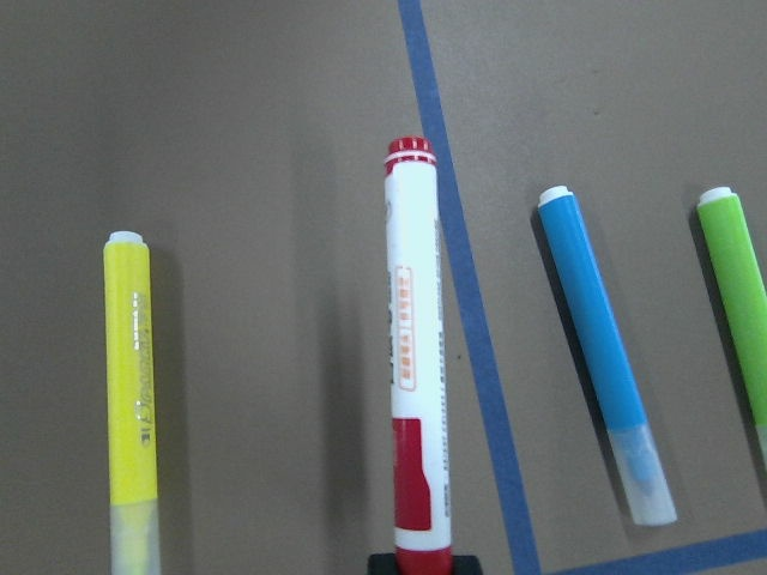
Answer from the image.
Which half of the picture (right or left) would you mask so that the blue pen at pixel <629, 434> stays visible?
Left.

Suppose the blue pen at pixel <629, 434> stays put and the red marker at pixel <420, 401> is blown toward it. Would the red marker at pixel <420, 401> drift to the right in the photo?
Yes.

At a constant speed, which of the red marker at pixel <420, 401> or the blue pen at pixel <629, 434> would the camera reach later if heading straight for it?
The blue pen.

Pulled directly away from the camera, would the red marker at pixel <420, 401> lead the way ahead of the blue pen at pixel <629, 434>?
No.

